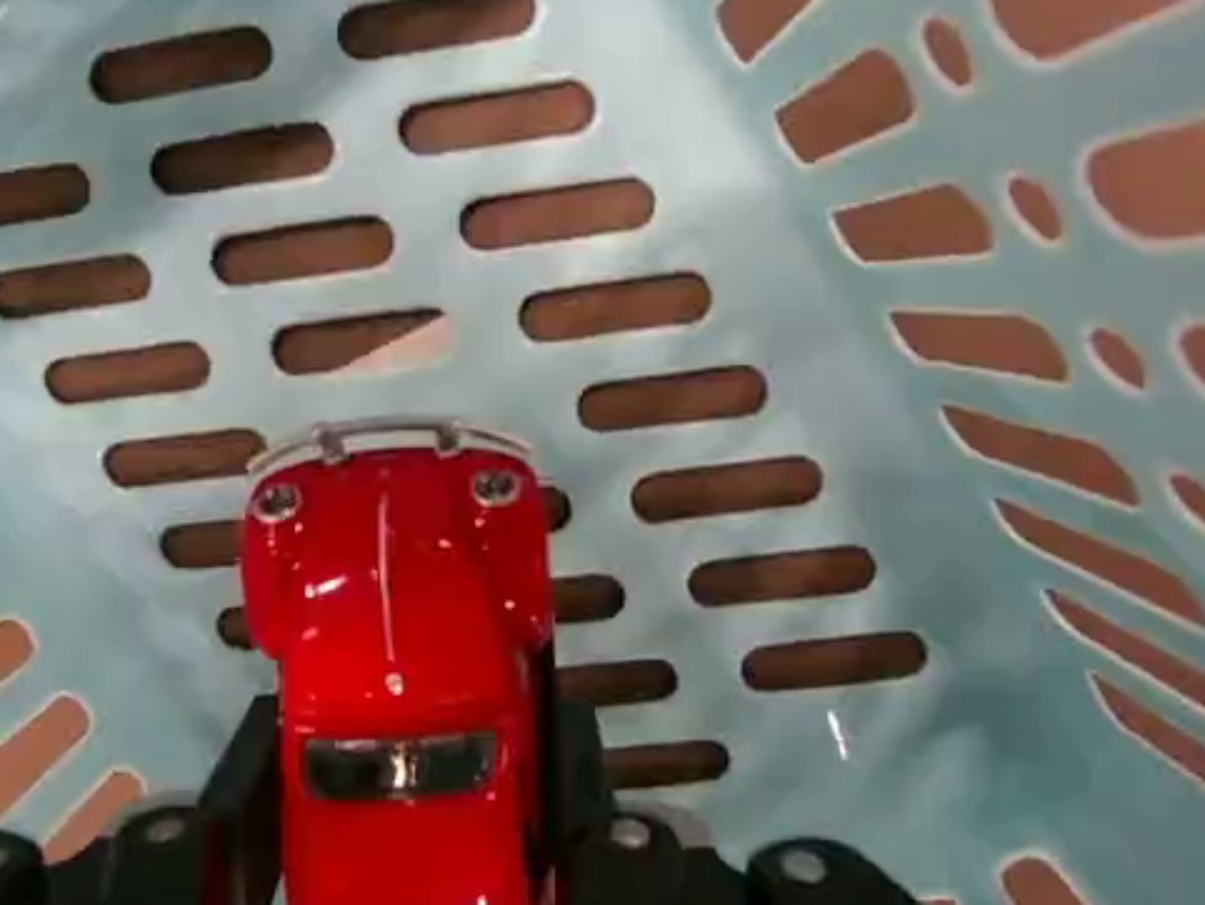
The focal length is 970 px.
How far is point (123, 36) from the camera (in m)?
0.193
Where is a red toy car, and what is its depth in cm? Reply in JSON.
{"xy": [393, 538], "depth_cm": 13.2}
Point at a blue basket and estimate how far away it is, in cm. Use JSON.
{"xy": [801, 171], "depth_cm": 16.7}
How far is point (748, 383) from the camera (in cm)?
19.4
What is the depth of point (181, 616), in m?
0.215
